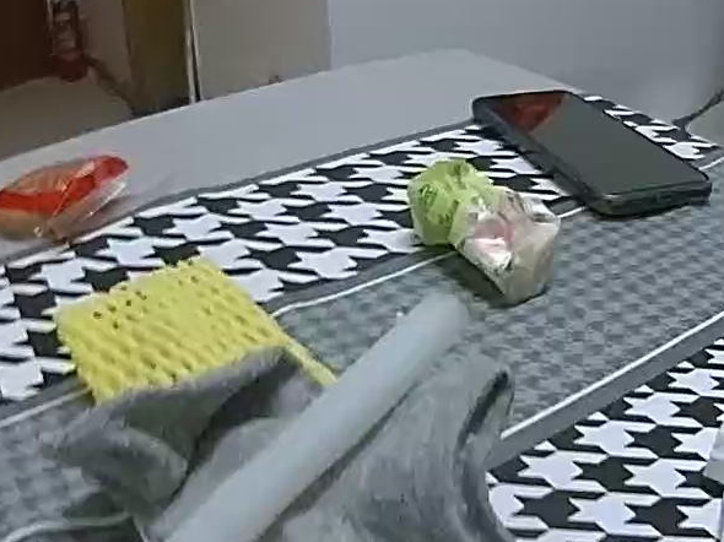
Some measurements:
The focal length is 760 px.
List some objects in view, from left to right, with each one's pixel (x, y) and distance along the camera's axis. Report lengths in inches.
yellow sponge: [168, 325], 10.1 in
crumpled green plastic wrapper: [509, 237], 11.9 in
black smartphone: [605, 162], 15.7 in

